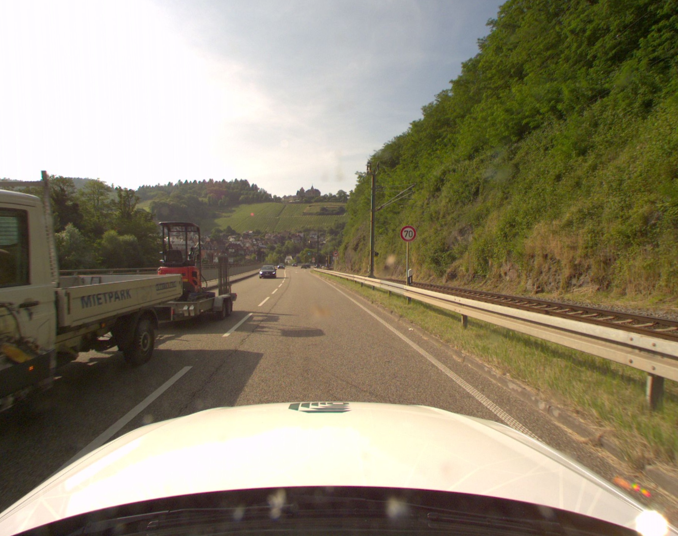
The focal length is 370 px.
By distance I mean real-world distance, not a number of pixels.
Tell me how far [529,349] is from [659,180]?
13.2 metres

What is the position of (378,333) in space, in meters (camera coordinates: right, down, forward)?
(0.82, 1.40, 8.10)

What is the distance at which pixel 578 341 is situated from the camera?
4.24 m

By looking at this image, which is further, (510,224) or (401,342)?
(510,224)

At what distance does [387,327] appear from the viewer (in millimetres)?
8833

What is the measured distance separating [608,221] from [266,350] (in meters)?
16.0

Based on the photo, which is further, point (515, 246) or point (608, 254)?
point (515, 246)

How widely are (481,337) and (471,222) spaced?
26.5 metres

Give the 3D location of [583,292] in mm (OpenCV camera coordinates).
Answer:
(10491, 1025, 16778)

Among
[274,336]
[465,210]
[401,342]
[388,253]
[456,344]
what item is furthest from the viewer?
[388,253]

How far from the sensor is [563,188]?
20.6 meters

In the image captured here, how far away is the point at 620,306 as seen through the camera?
12873mm

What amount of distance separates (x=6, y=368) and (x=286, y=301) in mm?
12514

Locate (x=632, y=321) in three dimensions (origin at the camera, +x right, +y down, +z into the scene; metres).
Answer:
(7.75, 1.40, 10.43)

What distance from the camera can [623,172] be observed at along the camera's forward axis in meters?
17.0

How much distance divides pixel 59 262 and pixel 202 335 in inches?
189

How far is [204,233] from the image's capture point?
11.3 metres

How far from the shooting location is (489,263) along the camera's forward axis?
26253mm

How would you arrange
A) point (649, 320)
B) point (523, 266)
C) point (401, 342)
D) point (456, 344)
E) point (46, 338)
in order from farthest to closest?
1. point (523, 266)
2. point (649, 320)
3. point (401, 342)
4. point (456, 344)
5. point (46, 338)

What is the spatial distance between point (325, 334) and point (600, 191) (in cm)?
1648

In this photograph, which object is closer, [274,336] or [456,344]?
[456,344]

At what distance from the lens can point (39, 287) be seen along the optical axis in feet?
11.3

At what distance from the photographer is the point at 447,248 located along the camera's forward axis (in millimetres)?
33063
